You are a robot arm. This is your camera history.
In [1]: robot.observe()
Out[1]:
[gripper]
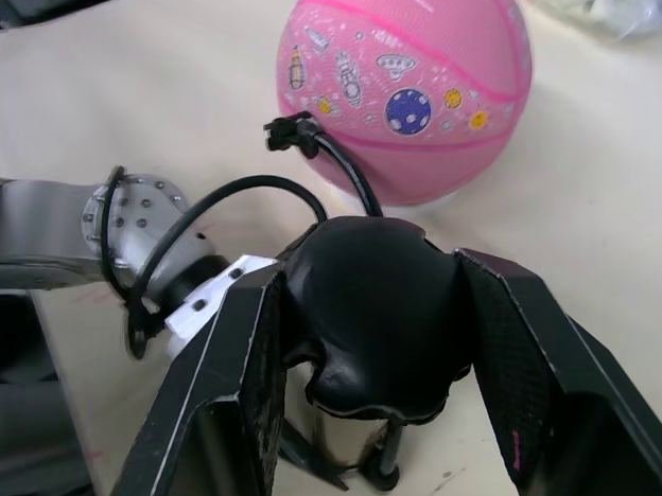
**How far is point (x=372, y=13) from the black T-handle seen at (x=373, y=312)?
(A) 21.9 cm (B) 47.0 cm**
(A)

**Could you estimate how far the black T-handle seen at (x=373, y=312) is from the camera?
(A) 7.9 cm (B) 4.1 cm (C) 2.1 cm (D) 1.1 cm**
(A)

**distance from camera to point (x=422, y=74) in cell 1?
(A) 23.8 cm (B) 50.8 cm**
(A)

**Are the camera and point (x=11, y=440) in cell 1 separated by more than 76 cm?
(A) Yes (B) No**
(B)

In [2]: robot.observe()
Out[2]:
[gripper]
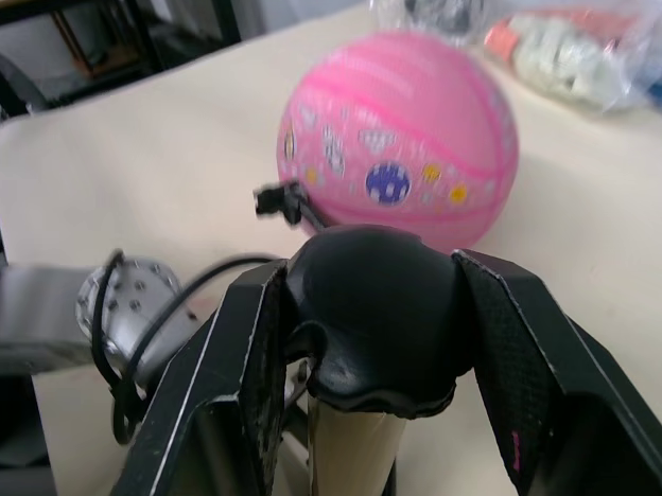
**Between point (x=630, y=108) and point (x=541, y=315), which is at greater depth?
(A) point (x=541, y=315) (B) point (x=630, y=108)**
(B)

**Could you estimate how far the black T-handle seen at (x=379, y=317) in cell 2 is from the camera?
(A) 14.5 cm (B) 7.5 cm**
(B)

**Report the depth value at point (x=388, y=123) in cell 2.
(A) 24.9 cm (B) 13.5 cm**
(A)

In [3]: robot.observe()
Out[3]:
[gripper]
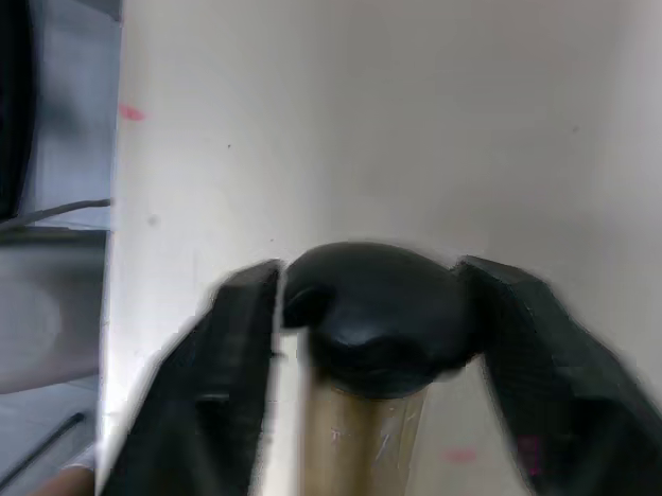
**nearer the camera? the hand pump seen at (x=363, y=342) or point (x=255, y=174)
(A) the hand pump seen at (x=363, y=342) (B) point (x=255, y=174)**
(A)

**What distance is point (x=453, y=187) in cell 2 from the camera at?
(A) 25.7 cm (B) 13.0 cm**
(A)

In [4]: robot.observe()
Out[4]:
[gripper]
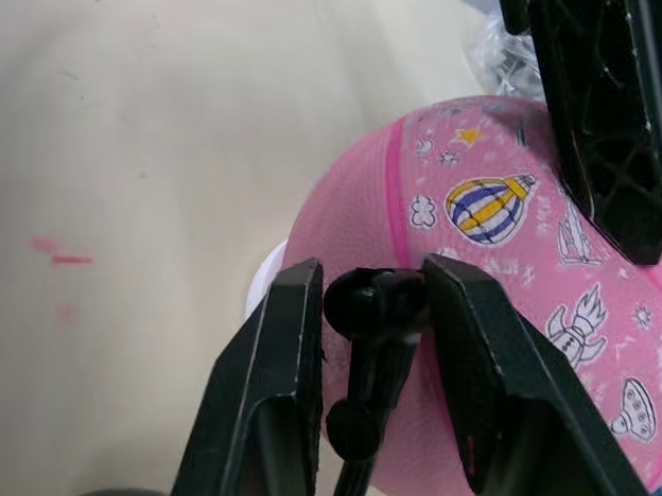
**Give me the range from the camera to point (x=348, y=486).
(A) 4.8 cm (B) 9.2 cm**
(B)

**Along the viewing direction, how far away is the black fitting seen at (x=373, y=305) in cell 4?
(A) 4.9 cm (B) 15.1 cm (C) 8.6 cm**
(C)

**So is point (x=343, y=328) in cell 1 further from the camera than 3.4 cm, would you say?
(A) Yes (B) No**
(A)

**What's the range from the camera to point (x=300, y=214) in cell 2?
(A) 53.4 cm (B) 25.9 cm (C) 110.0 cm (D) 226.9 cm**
(B)

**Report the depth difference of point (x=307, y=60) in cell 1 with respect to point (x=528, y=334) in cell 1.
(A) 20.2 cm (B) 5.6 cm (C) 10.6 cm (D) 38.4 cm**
(A)

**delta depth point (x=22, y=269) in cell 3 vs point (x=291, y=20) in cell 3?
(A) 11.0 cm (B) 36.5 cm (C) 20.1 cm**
(A)

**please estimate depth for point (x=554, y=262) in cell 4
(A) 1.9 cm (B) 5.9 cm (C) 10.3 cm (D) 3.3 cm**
(C)

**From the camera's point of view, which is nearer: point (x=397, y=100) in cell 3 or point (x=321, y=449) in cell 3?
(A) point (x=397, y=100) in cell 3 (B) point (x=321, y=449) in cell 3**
(B)

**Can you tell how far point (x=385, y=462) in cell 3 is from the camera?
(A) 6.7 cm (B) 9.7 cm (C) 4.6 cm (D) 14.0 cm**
(B)

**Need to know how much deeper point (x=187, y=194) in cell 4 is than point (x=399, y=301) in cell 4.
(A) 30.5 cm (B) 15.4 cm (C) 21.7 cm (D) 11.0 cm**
(B)

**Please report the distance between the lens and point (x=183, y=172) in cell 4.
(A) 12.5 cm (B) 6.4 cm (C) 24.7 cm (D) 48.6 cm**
(C)

